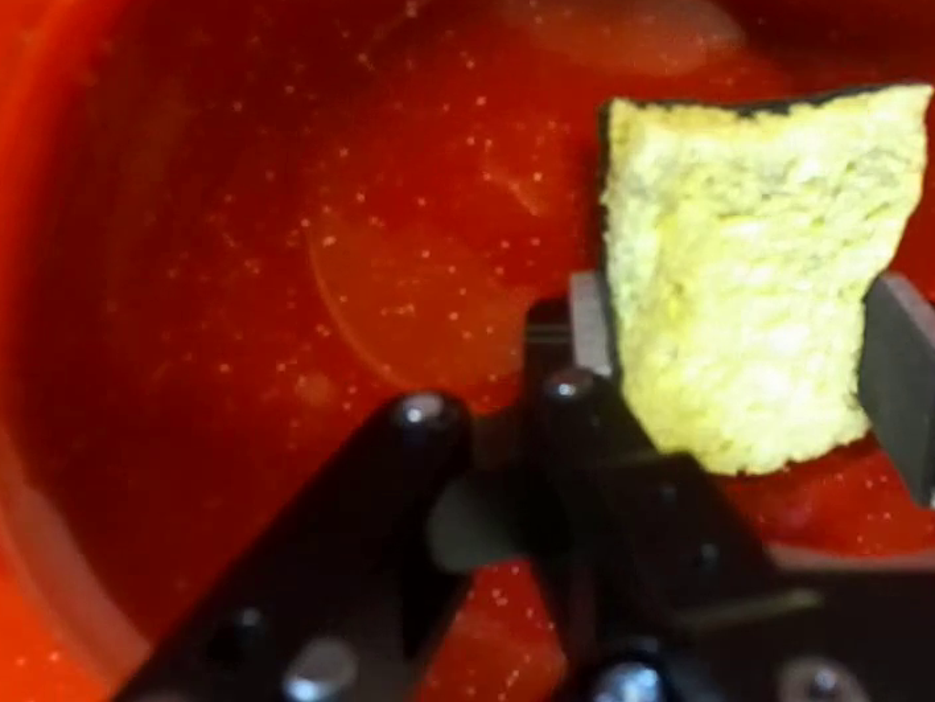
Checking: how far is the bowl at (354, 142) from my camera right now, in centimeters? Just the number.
16.4
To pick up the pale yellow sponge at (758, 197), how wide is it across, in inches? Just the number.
1.7
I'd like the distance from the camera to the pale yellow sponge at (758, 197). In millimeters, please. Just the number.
155
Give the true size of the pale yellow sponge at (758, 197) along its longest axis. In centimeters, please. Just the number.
6.2
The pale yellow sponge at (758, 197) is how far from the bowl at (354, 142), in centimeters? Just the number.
6.8
